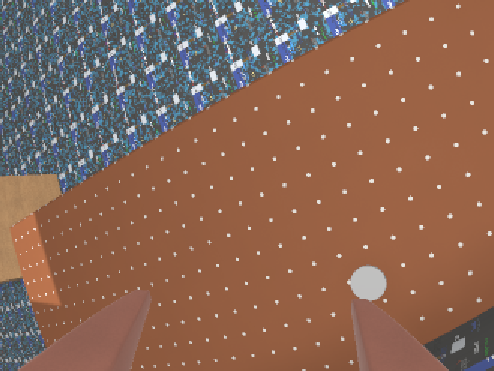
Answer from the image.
the coin at (368, 283) offset from the gripper tips along pointing direction - 1.8 in
TCP approach distance the point at (458, 262) - 1.3 in
the coin at (368, 283) lateral displacement from the gripper axis - Right by 2.1 in
the point at (458, 262) sideways correction - Right by 3.7 in
